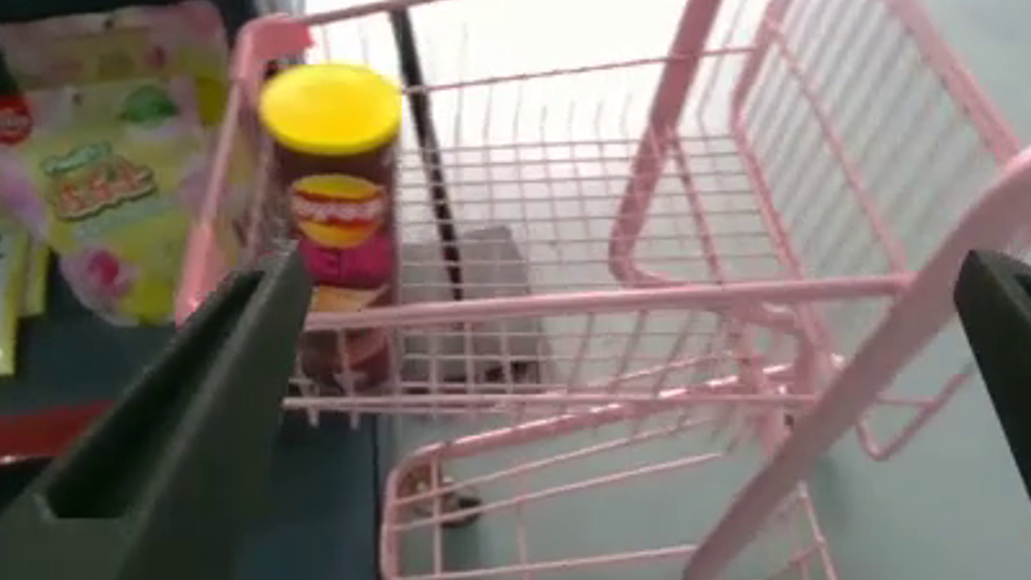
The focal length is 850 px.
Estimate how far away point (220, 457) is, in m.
0.090
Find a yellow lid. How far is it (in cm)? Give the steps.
Location: (328, 106)
Opposite edges: (259, 110), (400, 110)
Size in pixels = 400 - 259 = 141 px
Actual size: about 6.7 cm
Depth = focal length * actual size / size in pixels = 850 * 6.7 / 141 = 40.4 cm
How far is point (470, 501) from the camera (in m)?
1.098
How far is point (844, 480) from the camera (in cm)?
120.0
